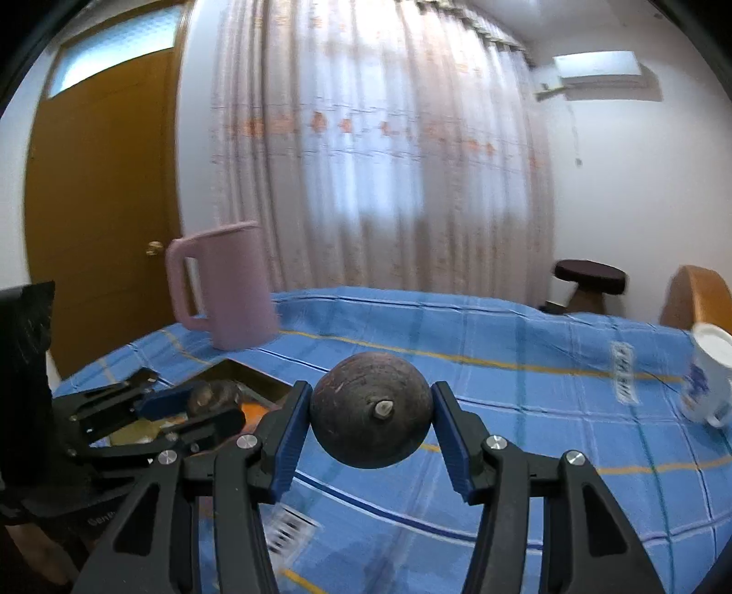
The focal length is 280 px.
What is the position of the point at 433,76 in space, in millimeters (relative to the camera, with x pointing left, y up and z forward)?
(-359, 1318, 1108)

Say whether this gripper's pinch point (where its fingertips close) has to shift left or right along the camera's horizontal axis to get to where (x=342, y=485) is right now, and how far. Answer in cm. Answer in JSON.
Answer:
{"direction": "left", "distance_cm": 2.3}

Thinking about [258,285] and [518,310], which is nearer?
[518,310]

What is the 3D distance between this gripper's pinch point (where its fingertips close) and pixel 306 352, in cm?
31.4

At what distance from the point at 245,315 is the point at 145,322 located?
81.9 centimetres

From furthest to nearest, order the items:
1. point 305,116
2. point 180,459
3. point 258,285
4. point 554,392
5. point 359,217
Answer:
1. point 359,217
2. point 305,116
3. point 258,285
4. point 554,392
5. point 180,459

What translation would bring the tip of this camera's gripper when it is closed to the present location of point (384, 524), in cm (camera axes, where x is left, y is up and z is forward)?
(-1.0, -11.6, 3.3)

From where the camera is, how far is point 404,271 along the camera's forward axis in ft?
4.548

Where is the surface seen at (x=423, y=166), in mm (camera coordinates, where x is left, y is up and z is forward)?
(-279, 760, 1281)

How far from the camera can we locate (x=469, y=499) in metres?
0.062

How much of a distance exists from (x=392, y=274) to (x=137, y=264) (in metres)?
1.154

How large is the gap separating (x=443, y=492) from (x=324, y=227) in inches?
42.30

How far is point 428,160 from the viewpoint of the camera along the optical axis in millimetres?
1268

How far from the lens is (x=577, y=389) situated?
26.1 cm

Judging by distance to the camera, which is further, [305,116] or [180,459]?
[305,116]

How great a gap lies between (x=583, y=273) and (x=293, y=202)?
1.773 metres

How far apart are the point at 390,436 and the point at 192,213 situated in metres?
1.144

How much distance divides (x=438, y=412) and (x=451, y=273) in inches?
57.43

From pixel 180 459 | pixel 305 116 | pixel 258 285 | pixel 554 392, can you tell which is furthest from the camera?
pixel 305 116

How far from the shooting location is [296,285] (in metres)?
1.115

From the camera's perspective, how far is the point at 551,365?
30.3 centimetres

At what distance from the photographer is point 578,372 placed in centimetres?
28.1

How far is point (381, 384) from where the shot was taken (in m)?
0.098

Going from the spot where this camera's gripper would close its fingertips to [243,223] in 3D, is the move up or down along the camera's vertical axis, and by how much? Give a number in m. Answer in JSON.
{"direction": "up", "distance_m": 0.188}

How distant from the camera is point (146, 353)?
404 millimetres

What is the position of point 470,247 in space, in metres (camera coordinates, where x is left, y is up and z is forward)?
(-0.594, 0.393, 1.539)
